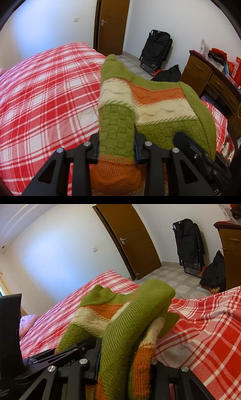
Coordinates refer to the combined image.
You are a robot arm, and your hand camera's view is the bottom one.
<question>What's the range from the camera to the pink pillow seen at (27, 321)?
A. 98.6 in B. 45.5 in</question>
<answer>B</answer>
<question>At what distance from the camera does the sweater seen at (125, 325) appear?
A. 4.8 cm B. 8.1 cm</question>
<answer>B</answer>
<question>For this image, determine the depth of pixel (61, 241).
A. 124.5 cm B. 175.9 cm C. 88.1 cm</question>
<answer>B</answer>
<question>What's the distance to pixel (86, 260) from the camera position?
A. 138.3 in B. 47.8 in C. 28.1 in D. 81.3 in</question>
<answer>D</answer>
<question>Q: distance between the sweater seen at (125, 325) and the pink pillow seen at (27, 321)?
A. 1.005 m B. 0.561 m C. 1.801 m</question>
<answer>C</answer>
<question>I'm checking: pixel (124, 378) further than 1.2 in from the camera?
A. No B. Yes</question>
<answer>B</answer>
